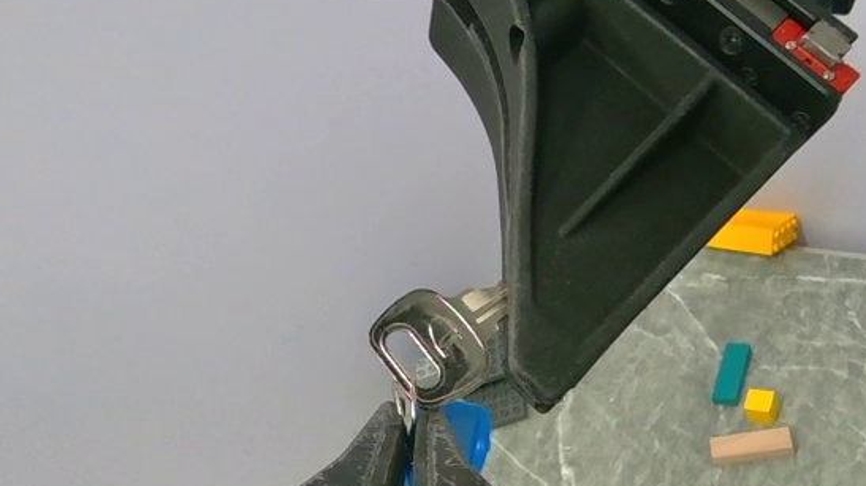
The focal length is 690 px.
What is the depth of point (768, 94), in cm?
15.0
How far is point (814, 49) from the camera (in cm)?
14.3
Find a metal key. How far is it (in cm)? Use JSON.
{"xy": [450, 325], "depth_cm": 14.8}
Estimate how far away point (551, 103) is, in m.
0.160
